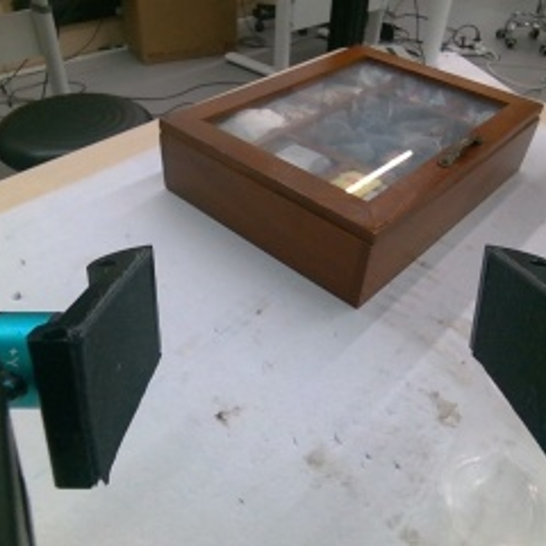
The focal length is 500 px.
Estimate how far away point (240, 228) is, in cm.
35.4
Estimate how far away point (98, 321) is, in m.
0.079
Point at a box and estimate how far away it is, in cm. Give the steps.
Pixel: (183, 28)
Endpoints: (126, 31), (235, 31)
Span in the image = 235 - 126 = 109 px
Real span ≈ 56.1 cm
Depth = focal length * real span / span in the image = 500 * 56.1 / 109 = 257.3 cm
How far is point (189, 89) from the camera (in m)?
2.264
